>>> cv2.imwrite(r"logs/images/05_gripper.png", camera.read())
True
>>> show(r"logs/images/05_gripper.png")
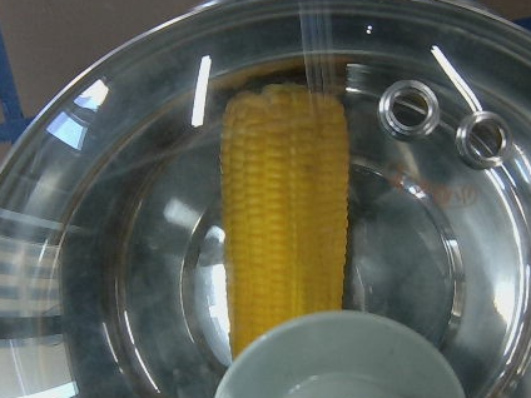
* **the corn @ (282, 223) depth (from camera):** 218 millimeters
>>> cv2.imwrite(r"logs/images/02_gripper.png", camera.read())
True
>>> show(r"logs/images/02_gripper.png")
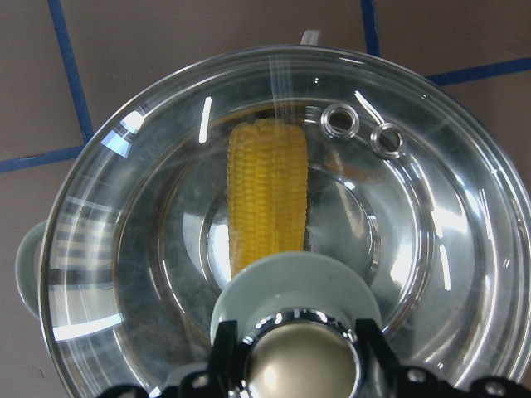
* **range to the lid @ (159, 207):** 237 millimeters
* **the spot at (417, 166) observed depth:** 221 millimeters
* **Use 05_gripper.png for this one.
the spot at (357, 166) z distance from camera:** 262 millimeters
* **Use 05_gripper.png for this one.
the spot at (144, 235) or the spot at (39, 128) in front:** the spot at (39, 128)
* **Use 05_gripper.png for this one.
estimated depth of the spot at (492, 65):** 177 millimeters
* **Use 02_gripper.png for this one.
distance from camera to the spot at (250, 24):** 299 millimeters
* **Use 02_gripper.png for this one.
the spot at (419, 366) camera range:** 112 millimeters
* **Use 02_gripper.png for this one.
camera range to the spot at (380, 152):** 226 millimeters
